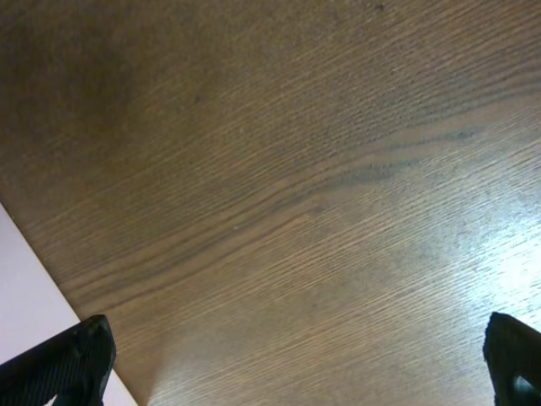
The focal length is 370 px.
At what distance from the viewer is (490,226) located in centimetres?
21.2

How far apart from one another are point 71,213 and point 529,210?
10.79 inches

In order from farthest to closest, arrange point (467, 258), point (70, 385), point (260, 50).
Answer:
point (467, 258)
point (260, 50)
point (70, 385)

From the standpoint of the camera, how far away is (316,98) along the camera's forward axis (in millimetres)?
201

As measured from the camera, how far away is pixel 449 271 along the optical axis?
8.68 inches

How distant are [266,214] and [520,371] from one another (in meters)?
0.155

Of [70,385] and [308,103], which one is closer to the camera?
[70,385]

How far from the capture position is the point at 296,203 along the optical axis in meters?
0.216

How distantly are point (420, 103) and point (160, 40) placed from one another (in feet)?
0.479

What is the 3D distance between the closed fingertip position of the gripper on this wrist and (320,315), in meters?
0.145

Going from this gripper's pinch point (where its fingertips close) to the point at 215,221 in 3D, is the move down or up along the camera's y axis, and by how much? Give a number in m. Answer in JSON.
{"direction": "up", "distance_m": 0.023}

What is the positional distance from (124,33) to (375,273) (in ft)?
0.650

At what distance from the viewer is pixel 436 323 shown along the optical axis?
22.9cm

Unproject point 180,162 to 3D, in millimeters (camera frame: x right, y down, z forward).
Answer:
(-51, -23, 214)

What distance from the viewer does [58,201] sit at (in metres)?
0.223

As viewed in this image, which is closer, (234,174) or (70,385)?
(70,385)

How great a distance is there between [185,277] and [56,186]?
0.304 feet

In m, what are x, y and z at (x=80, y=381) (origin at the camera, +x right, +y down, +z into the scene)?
(-0.043, 0.040, 0.085)

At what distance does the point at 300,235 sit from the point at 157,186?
3.51 inches

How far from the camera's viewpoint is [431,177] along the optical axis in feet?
0.681

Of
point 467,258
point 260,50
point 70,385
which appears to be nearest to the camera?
point 70,385

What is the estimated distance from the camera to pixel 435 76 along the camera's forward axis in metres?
0.195

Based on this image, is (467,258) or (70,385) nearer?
(70,385)

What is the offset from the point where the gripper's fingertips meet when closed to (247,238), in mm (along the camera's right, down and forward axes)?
(-18, -13, 128)

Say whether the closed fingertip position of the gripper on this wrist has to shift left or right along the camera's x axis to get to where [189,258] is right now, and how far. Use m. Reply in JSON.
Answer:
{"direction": "left", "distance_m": 0.054}

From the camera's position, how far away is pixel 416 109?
19.9 centimetres

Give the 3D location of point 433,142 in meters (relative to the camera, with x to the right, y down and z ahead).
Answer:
(0.093, -0.034, 0.203)
